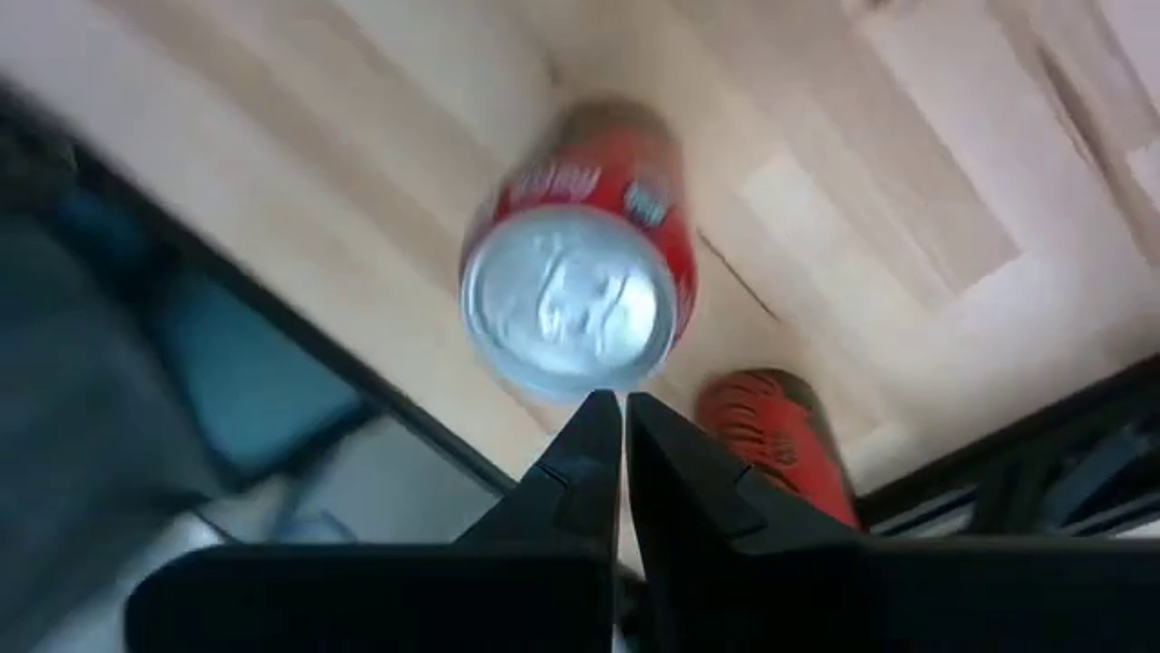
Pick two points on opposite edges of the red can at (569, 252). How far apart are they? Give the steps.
Real size ~ 5.9 cm
Edge pixels: (460, 267), (692, 236)
Apparent size = sqrt((692 - 460)**2 + (267 - 236)**2) = 234 px
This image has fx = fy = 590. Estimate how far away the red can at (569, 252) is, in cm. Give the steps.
Depth = focal length * real size / apparent size = 590 * 5.9 / 234 = 14.9 cm
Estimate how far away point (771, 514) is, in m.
0.062
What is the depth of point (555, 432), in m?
0.329
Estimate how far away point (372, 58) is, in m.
0.239
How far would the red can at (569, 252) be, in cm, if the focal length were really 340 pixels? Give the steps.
Depth = focal length * real size / apparent size = 340 * 5.9 / 234 = 8.6 cm
